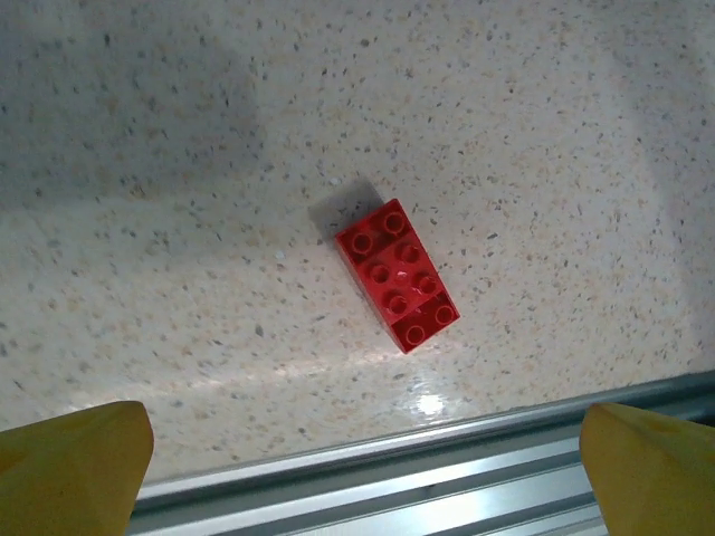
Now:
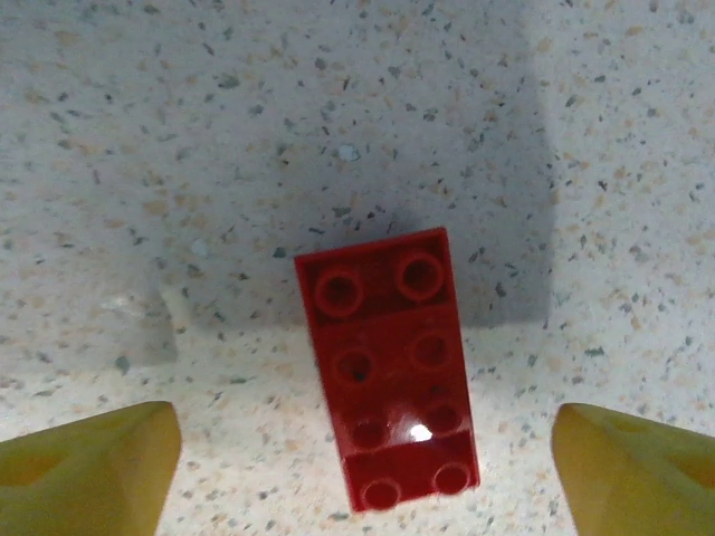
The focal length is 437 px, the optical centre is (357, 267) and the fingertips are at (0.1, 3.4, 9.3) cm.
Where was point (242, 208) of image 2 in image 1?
[294, 226]
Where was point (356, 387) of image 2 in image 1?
[384, 284]
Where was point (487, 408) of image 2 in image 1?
[451, 285]
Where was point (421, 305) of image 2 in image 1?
[399, 236]
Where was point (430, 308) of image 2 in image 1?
[404, 236]
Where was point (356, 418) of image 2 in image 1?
[390, 299]
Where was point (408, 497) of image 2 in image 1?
[428, 332]
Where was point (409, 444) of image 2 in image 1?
[418, 304]
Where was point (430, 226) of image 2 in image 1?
[388, 200]
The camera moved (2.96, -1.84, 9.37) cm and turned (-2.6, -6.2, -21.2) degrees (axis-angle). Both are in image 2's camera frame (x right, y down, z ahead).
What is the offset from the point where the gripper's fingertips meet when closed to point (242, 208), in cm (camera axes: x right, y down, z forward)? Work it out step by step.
In image 1: (294, 226)
Lens distortion: small
With the camera's turn undone = (294, 226) rotated by (2.6, 6.2, 21.2) degrees = (363, 195)
Parallax in x = 363 − 242 = 121 px
Pixels from centre = 363 − 357 = 6 px
Depth = (focal length × move right − pixels from centre × move ahead) ÷ parallax = (437 × 2.96 − 6 × 9.37) ÷ 121 = (1293.52 − 56.22) ÷ 121 = 1237.3 ÷ 121 = 10.2 cm
Right of the camera = (x − centre x) × depth ÷ focal length = (242 − 357) × 10.2 ÷ 437 = -2.7 cm
Down from the camera = (y − centre y) × depth ÷ focal length = (208 − 267) × 10.2 ÷ 437 = -1.4 cm
Offset = (right, down, depth) − fingertips = (-2.7, -1.4, 10.2) − (0.1, 3.4, 9.3) = (-2.8, -4.8, 0.9) cm
Between the fingers? no
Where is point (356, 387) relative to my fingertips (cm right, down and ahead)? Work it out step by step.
In image 1: (384, 284)
Lens distortion: small
With the camera's turn undone = (384, 284) rotated by (2.6, 6.2, 21.2) degrees = (426, 282)
Parallax in y = 282 − 387 = -105 px
Pixels from centre = 282 − 267 = 15 px
Depth = (focal length × move down − pixels from centre × move ahead) ÷ parallax = (437 × (-1.84) − 15 × 9.37) ÷ (-105) = (-804.08 − 140.55) ÷ (-105) = -944.63 ÷ (-105) = 9.0 cm
Right of the camera = (x − centre x) × depth ÷ focal length = (356 − 357) × 9.0 ÷ 437 = 0.0 cm
Down from the camera = (y − centre y) × depth ÷ focal length = (387 − 267) × 9.0 ÷ 437 = 2.5 cm
Offset = (right, down, depth) − fingertips = (0.0, 2.5, 9.0) − (0.1, 3.4, 9.3) = (-0.1, -0.9, -0.3) cm
Between the fingers? yes
